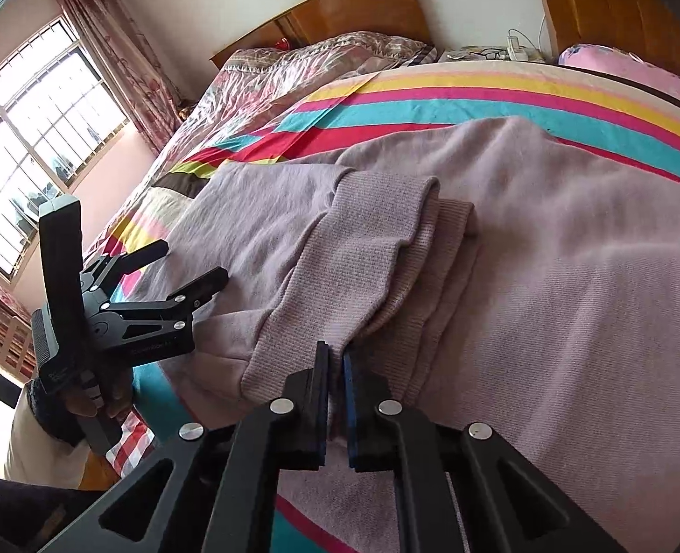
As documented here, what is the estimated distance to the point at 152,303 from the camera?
0.531 feet

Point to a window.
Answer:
(29, 149)

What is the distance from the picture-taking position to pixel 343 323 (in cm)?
12.8

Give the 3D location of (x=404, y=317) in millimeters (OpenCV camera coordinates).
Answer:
(29, 19, 128)

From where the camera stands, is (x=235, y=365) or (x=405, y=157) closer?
(x=235, y=365)

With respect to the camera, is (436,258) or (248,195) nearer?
(436,258)

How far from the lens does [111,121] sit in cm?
150.6

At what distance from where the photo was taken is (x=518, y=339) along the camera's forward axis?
10.7 cm

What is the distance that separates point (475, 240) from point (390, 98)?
276 mm

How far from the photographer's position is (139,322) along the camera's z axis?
145 mm

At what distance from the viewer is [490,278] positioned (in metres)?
0.130

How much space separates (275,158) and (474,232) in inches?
10.61

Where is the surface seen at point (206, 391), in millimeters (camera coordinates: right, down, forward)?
(-87, 75, 164)

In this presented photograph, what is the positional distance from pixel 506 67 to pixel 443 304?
385 millimetres

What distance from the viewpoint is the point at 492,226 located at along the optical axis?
0.145 meters

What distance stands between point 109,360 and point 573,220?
0.923 ft

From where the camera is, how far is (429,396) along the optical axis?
11.3 centimetres

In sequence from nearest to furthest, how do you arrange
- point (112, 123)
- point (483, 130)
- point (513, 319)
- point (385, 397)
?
point (385, 397) → point (513, 319) → point (483, 130) → point (112, 123)
